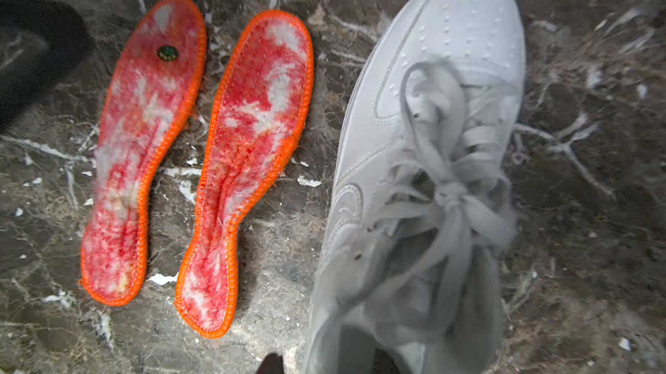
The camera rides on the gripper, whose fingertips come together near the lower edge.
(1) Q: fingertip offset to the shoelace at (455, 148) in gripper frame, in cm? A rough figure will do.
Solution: right 6, then up 4, then forward 7
